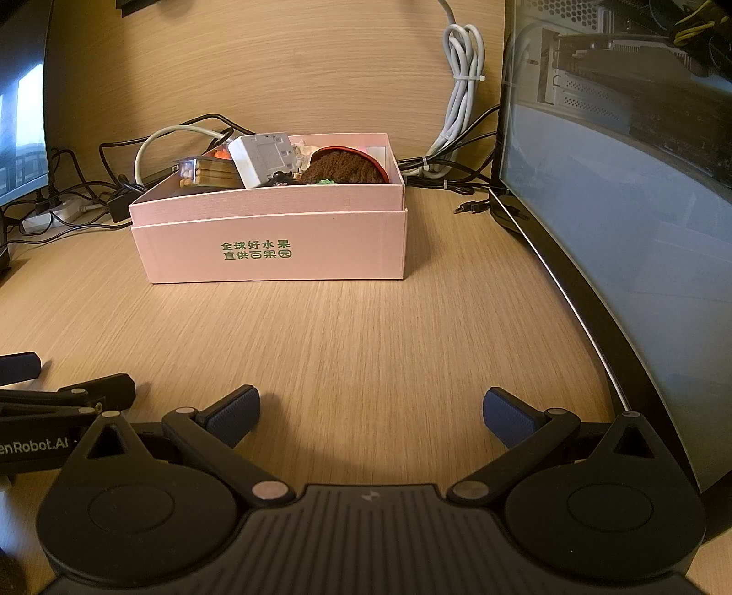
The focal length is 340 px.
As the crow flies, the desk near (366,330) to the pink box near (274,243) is 8 cm.
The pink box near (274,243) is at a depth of 22 cm.
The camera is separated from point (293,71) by 32 cm.
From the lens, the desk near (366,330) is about 20 cm away.
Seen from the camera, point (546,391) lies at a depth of 16 cm.
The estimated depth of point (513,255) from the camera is 27 cm.
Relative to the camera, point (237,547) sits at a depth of 4 cm.
